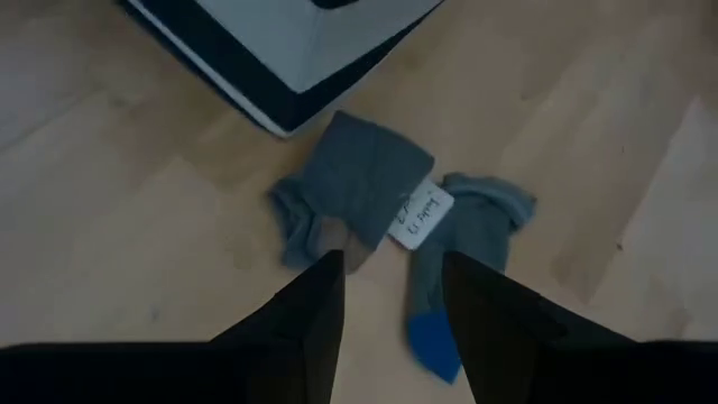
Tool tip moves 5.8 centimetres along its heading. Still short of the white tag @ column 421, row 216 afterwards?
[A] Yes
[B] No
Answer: [A]
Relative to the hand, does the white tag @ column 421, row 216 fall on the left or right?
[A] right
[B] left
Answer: [A]
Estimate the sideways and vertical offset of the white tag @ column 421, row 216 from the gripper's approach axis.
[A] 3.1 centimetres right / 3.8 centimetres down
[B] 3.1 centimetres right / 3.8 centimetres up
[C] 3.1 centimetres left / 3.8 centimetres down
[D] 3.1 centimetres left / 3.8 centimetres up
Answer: [A]
